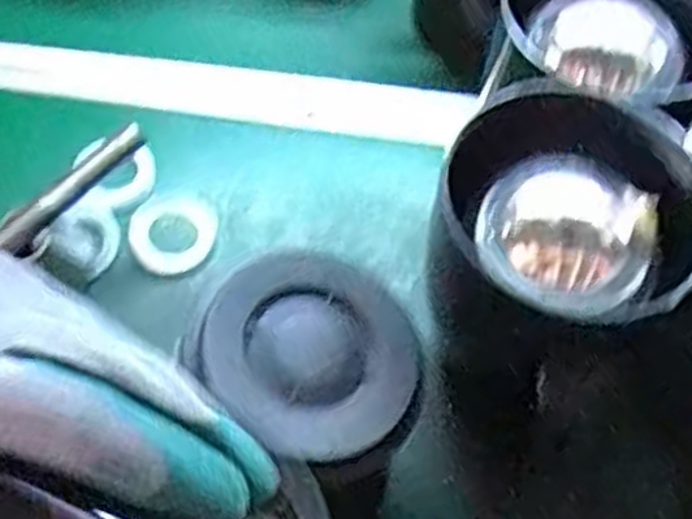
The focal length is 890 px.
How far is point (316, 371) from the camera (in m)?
0.436
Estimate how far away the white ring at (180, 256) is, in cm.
62.2
